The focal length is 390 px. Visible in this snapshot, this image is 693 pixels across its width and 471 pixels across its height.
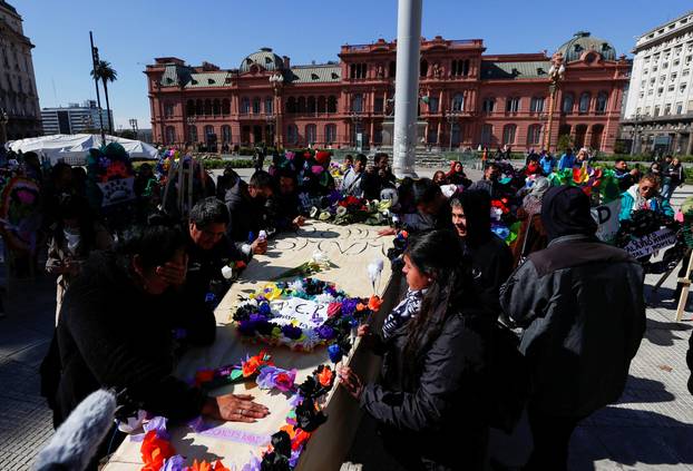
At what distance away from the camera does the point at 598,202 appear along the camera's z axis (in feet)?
18.6

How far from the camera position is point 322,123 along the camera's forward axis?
161 ft

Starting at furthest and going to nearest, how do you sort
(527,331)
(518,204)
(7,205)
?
(518,204) → (7,205) → (527,331)

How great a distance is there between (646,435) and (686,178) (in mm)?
22309

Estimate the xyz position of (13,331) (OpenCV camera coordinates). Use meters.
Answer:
(-3.66, 1.06, 4.29)

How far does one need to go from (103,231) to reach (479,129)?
46.9 metres

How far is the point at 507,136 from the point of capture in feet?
147

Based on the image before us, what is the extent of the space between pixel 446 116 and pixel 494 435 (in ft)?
151

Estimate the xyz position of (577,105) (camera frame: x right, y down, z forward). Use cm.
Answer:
(2563, -1445, 4319)

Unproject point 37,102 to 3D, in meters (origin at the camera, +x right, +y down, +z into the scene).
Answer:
(-45.90, -19.68, 57.84)

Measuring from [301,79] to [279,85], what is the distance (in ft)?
20.3

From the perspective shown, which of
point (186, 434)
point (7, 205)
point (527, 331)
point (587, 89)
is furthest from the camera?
point (587, 89)

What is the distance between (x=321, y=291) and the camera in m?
2.77

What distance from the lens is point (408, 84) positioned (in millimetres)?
10820

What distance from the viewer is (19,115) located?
172 feet

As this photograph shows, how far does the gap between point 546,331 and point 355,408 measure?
4.26ft

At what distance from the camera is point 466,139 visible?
4562 cm

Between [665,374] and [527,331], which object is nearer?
[527,331]

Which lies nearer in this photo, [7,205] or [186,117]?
[7,205]

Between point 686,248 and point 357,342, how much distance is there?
16.1 feet

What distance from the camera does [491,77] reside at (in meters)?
45.2

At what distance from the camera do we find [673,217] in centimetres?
469
